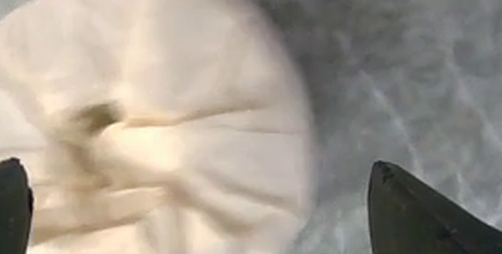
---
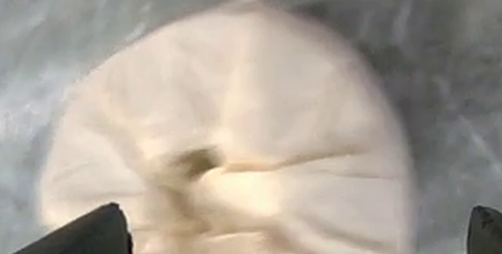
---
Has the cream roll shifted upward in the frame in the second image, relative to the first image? No
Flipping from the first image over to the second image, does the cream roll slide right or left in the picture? Right
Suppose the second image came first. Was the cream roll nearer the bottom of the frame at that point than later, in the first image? Yes
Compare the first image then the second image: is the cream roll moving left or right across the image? Right
